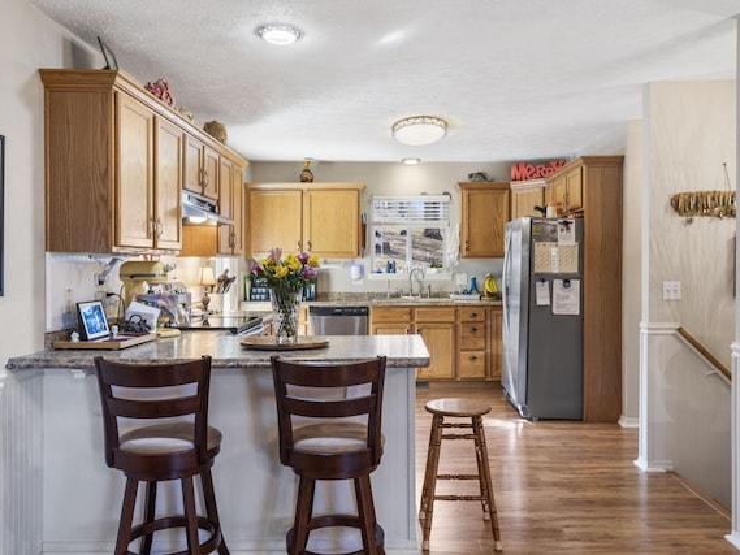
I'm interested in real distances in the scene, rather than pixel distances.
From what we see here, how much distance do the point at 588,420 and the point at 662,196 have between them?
1991 mm

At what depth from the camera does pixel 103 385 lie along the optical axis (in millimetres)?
2006

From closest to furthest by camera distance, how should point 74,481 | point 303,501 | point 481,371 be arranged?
point 303,501 → point 74,481 → point 481,371

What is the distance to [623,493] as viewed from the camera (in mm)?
3060

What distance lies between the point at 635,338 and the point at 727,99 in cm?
183

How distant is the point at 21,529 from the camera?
230cm

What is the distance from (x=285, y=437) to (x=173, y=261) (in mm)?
2619

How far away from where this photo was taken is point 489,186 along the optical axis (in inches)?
230

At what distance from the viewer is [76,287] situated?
8.98 ft

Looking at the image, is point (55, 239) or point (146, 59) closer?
point (55, 239)

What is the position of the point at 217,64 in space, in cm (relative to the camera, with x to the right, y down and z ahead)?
(-86, -121, 313)

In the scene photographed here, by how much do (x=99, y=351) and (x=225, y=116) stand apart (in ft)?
7.52

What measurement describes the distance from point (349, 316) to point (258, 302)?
1.06 metres

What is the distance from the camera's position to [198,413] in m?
2.02

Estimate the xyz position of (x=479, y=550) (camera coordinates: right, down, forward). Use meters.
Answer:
(0.50, 1.24, 2.46)

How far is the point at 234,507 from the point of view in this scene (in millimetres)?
2445

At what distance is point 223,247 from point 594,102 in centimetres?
286

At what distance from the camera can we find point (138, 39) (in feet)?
9.13

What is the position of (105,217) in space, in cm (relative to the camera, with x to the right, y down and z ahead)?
(-116, -26, 244)

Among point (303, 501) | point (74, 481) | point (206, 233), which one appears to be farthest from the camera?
point (206, 233)

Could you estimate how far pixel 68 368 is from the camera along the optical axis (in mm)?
2325

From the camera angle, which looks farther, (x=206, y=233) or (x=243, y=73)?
(x=206, y=233)

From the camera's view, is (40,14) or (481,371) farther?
(481,371)
